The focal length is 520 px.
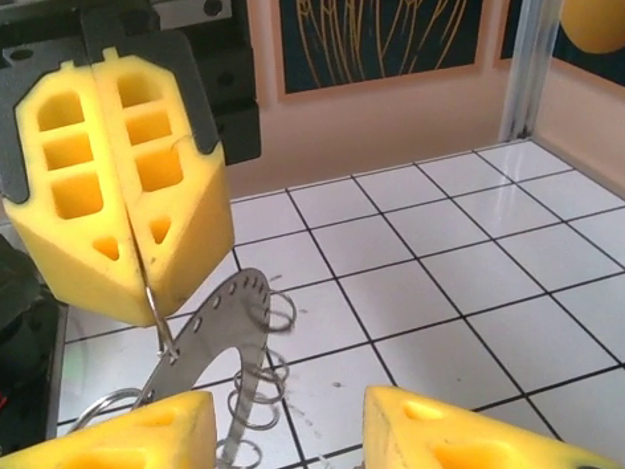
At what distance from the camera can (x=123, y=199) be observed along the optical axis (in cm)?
11.4

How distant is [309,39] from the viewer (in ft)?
2.378

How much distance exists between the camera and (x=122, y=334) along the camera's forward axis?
21.06 inches

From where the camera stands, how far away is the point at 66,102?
4.86 inches

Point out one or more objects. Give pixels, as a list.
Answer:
- keyring (217, 330)

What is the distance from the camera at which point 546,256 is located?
61.4 cm

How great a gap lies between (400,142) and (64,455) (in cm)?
83.0

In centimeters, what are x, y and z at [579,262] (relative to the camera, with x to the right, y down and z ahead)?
(29.7, 3.2, 60.4)

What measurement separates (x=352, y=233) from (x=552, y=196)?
0.278 m

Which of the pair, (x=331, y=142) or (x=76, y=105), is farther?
(x=331, y=142)

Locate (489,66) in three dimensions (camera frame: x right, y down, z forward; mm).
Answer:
(280, -266, 842)

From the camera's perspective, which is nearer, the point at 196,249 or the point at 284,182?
the point at 196,249

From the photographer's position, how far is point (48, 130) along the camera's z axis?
117 mm

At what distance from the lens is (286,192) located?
2.453 ft

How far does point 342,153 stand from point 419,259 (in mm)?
276

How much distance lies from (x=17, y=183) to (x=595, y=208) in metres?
0.717

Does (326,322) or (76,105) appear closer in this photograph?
(76,105)

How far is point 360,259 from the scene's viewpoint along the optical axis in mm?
623
